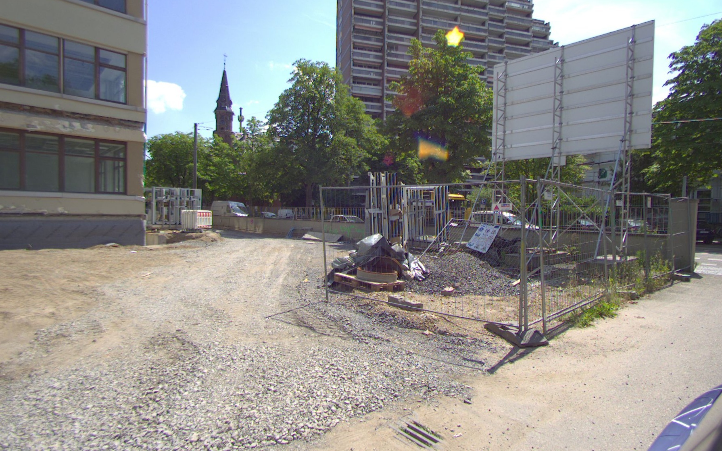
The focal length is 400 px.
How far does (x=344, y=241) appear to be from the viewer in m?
21.6

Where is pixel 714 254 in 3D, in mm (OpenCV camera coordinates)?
(15146, 1197, 17057)

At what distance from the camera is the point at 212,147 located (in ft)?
153

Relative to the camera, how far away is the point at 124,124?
767 inches

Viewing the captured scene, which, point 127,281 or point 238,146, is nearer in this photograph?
point 127,281

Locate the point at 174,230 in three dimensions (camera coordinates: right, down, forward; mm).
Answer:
(-10702, 264, 23033)

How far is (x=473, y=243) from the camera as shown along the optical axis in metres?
12.4

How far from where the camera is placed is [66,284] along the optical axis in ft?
26.8

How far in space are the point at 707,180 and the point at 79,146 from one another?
40.7 m

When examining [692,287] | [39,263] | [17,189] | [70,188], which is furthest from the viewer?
[70,188]

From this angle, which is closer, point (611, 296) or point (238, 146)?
point (611, 296)

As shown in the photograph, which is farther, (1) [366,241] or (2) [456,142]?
(2) [456,142]

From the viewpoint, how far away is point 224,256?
13747mm

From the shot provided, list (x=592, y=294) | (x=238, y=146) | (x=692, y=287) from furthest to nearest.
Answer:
(x=238, y=146)
(x=692, y=287)
(x=592, y=294)

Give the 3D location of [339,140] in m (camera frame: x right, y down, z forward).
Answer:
(-1.49, -5.75, 28.05)

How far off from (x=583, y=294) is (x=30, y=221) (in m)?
20.9

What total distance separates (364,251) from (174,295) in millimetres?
3748

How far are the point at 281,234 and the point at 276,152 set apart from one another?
599 cm

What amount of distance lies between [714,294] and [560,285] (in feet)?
8.85

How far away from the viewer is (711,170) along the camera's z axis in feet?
95.5

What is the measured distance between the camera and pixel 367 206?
10149mm

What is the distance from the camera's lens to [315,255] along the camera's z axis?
14814 mm

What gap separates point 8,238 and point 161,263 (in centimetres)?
1048
